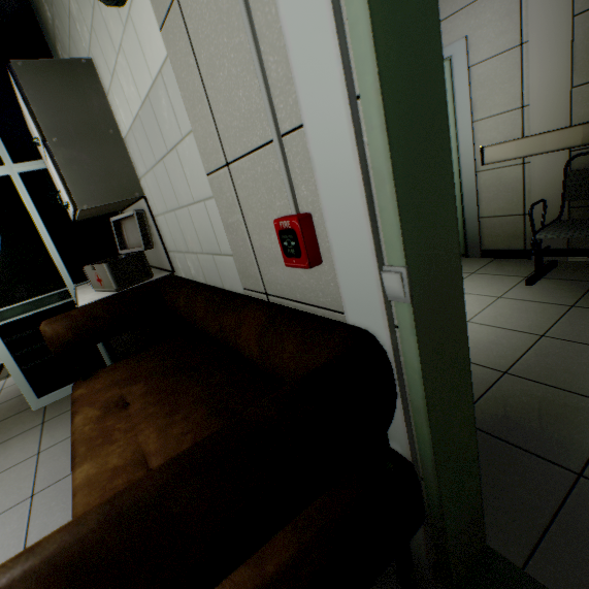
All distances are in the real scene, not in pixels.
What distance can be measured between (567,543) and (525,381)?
0.90 metres

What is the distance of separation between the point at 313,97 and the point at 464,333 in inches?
26.5

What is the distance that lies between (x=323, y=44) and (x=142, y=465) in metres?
1.36

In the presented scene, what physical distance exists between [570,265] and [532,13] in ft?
6.99

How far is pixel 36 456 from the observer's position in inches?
92.0

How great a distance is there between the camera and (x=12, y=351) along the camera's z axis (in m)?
2.93

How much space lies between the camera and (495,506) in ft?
4.10

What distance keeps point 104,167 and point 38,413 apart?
2.37 m

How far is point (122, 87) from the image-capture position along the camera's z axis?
1.77 meters

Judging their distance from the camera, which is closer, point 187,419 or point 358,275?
point 358,275

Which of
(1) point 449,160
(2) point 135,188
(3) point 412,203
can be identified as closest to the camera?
(3) point 412,203

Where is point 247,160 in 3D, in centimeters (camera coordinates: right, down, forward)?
(-15, -42, 104)

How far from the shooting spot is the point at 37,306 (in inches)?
117

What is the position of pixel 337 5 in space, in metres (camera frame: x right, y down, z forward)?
(0.08, -0.51, 0.59)

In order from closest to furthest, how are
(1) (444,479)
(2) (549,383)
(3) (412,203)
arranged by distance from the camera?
(3) (412,203) < (1) (444,479) < (2) (549,383)

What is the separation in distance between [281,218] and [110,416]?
128cm

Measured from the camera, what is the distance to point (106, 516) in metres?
0.46

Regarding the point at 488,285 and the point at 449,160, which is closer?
the point at 449,160

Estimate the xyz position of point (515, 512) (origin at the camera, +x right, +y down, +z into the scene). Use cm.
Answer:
(82, 81, 121)

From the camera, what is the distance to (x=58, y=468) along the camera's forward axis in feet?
7.03

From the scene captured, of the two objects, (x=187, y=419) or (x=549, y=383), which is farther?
(x=549, y=383)

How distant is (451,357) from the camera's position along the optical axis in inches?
33.0

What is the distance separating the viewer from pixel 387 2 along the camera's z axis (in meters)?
0.58
